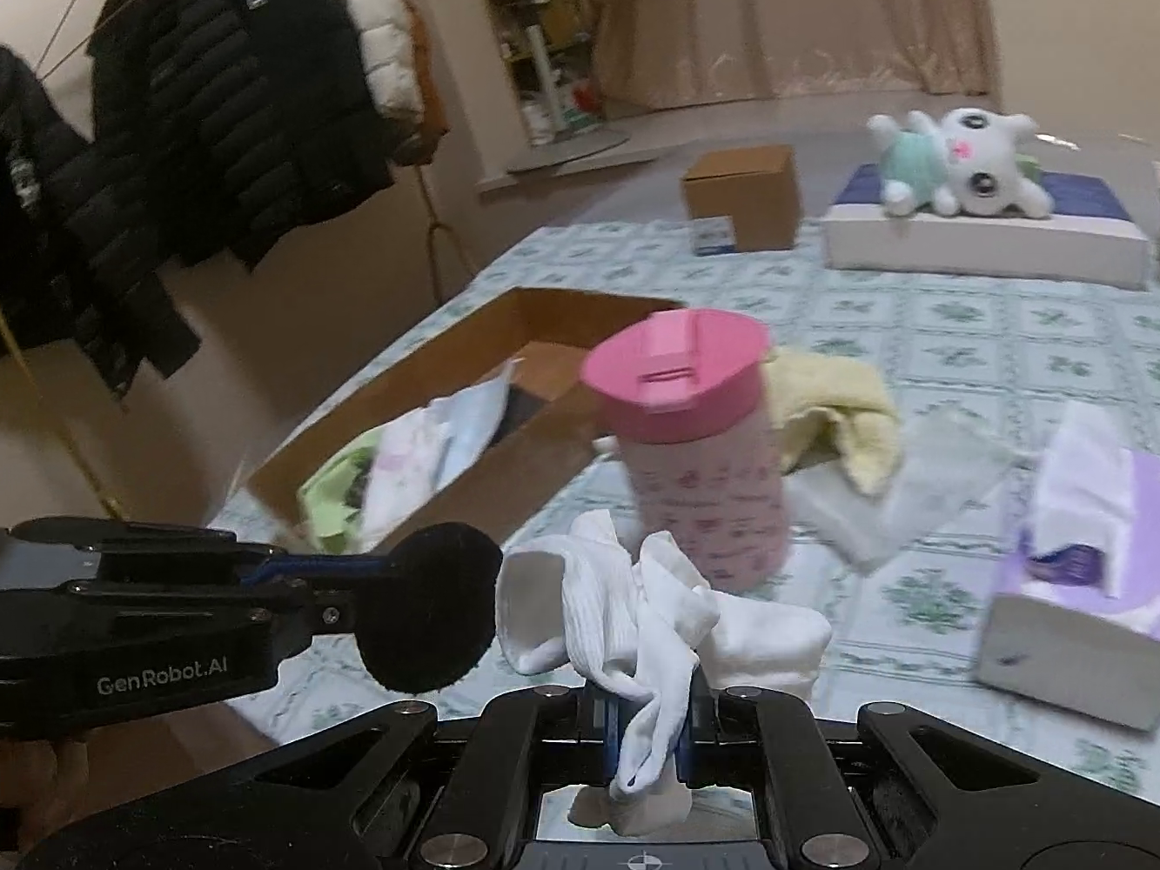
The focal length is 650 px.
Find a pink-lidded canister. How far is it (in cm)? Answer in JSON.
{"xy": [680, 385], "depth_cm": 27.3}
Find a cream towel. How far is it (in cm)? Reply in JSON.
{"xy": [835, 402], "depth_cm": 40.3}
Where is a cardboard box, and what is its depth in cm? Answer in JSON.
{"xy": [739, 193], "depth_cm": 68.8}
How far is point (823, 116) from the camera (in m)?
1.49
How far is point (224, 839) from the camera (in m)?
0.05
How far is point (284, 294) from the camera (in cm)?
141.0
